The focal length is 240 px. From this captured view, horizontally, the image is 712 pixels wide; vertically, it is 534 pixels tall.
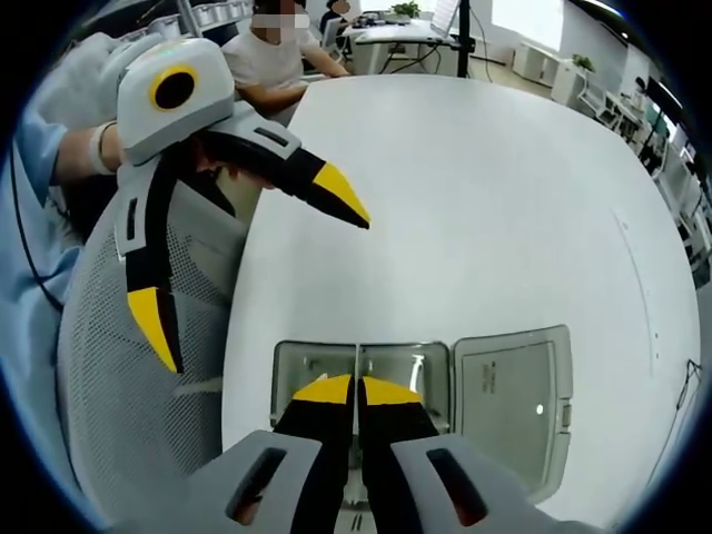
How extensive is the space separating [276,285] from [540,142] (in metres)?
0.486

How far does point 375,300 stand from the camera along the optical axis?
20.5cm

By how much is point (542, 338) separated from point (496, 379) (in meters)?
0.054

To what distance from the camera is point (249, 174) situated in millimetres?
143

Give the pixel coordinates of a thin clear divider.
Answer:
[356,361]

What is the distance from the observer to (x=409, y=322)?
0.193 m

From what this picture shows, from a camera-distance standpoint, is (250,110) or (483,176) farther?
(483,176)

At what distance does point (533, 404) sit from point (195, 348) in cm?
32.6

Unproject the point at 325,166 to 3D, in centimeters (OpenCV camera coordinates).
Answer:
(-2.0, -6.8, 13.9)

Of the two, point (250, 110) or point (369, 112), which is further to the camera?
point (369, 112)

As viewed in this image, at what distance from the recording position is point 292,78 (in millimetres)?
726

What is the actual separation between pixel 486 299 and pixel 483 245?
0.058m

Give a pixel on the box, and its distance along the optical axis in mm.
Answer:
(302, 368), 185 mm

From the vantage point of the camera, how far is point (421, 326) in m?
0.190

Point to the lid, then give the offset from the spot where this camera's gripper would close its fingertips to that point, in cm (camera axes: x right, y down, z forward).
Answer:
(512, 389), offset (11.2, 2.6, 0.6)

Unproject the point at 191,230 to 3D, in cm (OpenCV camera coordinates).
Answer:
(-17.6, -4.5, 20.5)

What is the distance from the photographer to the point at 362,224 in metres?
0.147

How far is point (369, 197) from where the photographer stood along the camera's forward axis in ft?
0.839

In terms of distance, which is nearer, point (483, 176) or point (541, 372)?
point (541, 372)

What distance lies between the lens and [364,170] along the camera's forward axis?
276mm
